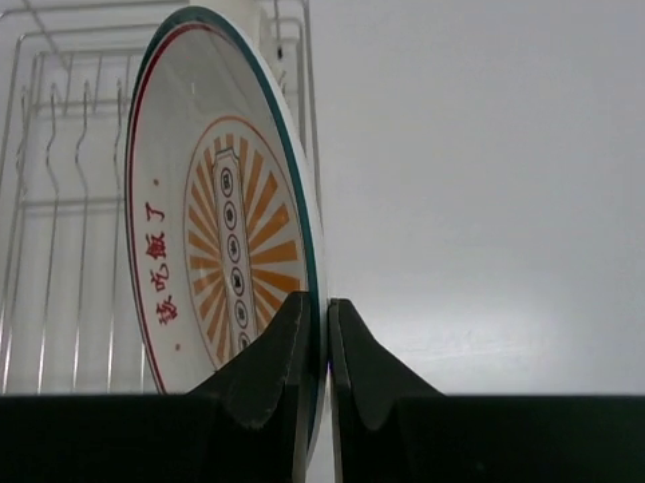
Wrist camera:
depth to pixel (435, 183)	526 millimeters
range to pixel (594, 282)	498 millimeters
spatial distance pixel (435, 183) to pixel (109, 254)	327 millimeters
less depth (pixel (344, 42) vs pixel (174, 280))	pixel (174, 280)
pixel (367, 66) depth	564 millimeters
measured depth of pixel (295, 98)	552 millimeters
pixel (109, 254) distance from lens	508 millimeters
